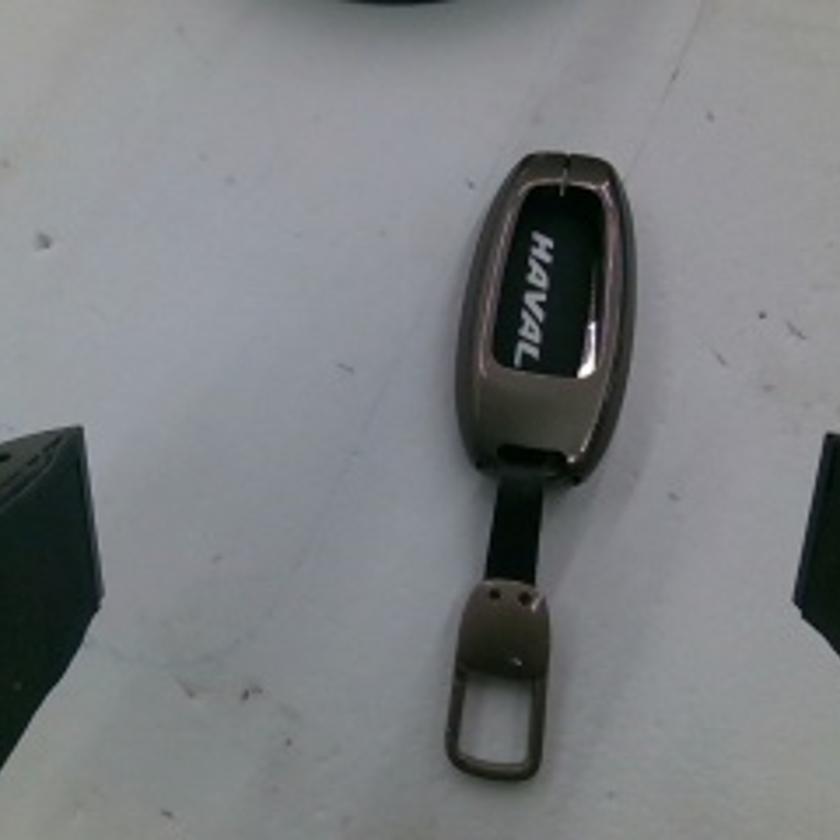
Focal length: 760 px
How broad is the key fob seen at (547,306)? About 3.8 centimetres, judging by the image.
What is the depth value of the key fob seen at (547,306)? I'd estimate 18.0 centimetres.
